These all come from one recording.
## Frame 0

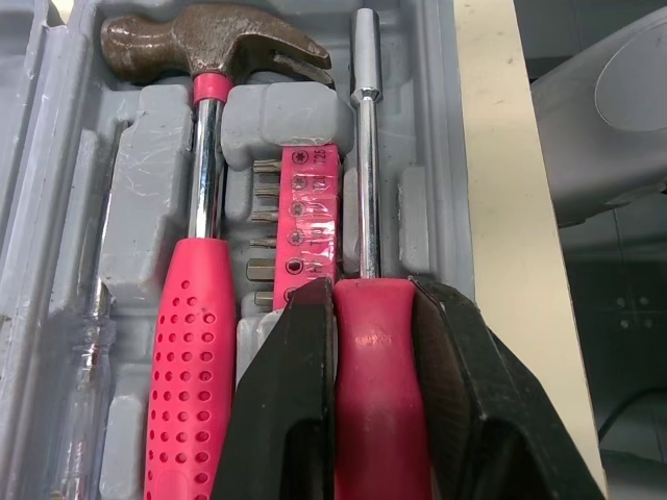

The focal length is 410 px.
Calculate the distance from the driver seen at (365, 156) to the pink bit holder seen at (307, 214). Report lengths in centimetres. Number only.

2.3

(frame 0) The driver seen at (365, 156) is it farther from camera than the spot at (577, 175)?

no

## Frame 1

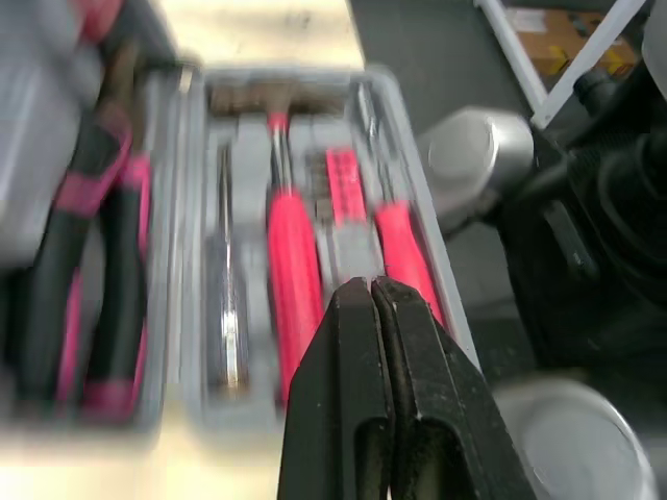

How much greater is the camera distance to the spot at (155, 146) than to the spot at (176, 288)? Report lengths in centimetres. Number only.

3.1

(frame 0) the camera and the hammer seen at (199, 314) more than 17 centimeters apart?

no

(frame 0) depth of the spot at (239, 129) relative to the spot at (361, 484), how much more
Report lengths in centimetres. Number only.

4.5

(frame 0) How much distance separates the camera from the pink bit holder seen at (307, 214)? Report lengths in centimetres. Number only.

10.9

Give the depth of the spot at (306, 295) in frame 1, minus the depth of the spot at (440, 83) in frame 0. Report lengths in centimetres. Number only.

5.8

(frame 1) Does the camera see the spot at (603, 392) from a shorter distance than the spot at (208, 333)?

no

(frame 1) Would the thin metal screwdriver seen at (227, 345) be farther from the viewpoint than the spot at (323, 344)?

yes

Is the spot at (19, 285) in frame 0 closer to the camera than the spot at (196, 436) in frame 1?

yes

